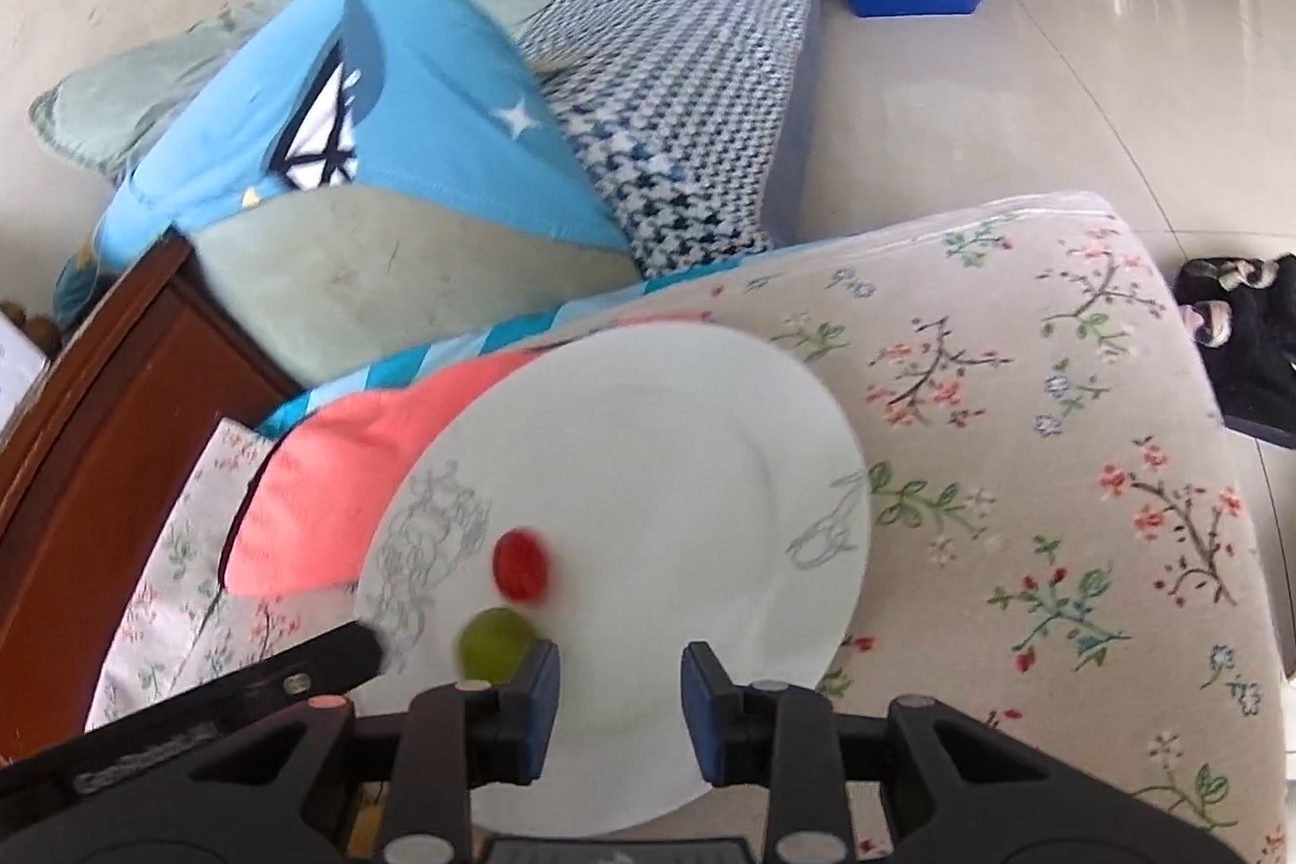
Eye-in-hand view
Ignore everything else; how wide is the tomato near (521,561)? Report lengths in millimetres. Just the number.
22
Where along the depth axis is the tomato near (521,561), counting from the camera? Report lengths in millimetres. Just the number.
240
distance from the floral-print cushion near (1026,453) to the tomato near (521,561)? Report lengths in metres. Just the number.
0.181
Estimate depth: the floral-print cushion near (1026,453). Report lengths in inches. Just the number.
7.5
